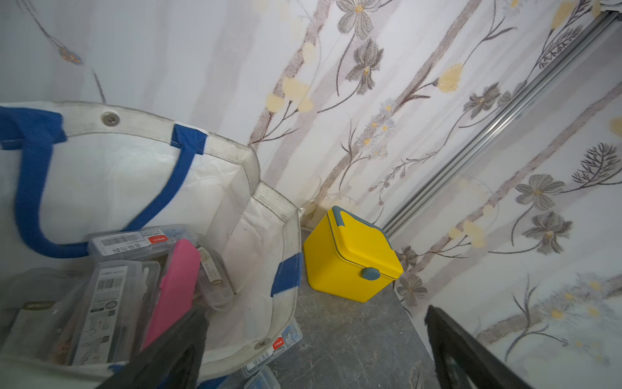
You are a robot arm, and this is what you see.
Q: left or right of the gripper, the pink case at pixel (x=178, y=282)?
Options: left | right
A: left
Q: In this wrist-cam shot, is the yellow box at pixel (x=351, y=258) right of the fingers?
Options: No | Yes
A: Yes
Q: How far must you still advance to be level with the yellow box at pixel (x=351, y=258)?
Options: 29.8 centimeters | 58.8 centimeters
A: 29.8 centimeters
Q: What is the depth value of the canvas bag at pixel (x=113, y=176)?
Options: 25.8 centimeters | 12.6 centimeters
A: 25.8 centimeters
Q: Estimate how much forward motion is left before the fingertips draw even with the pink case at pixel (x=178, y=282).
Options: 13.9 centimeters | 61.9 centimeters | 22.8 centimeters | 37.6 centimeters
A: 13.9 centimeters
Q: Does the canvas bag at pixel (x=113, y=176) lie left or right of the jaws?
Options: left | right
A: left
